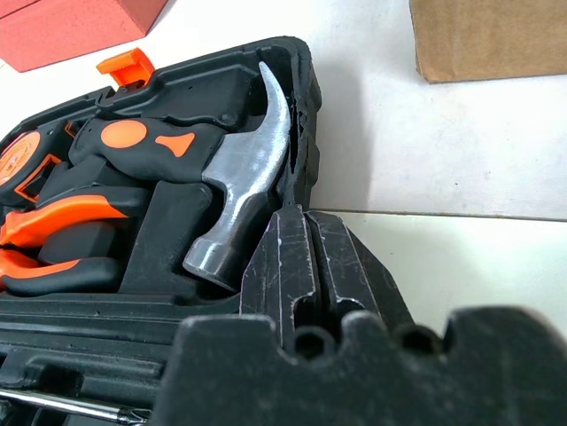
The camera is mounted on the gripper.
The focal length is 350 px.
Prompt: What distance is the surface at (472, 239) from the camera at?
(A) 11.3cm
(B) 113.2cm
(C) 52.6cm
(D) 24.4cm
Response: (A) 11.3cm

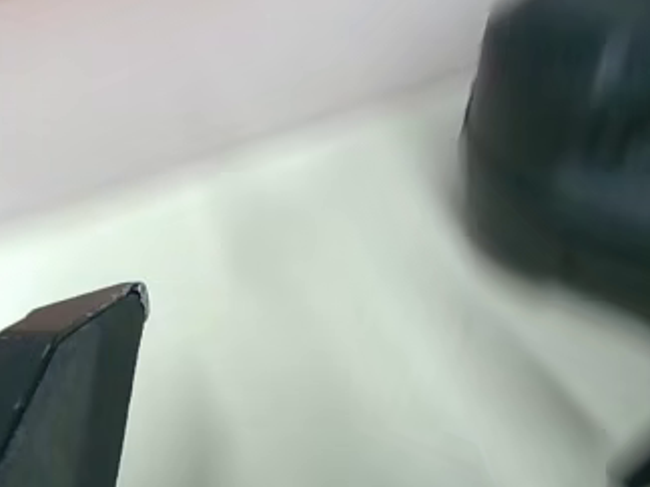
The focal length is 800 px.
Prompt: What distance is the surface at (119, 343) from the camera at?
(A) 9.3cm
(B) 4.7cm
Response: (A) 9.3cm

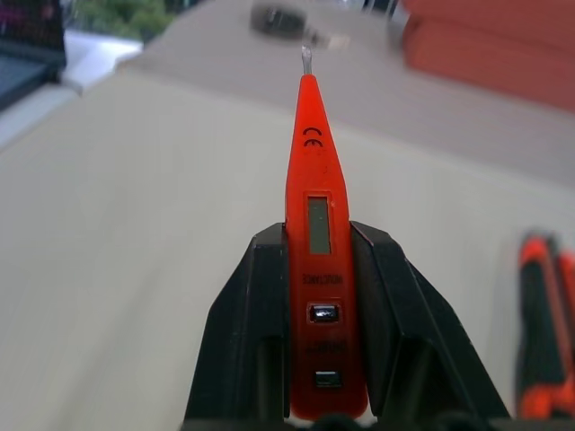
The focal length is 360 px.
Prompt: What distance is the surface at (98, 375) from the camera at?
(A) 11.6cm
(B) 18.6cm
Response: (A) 11.6cm

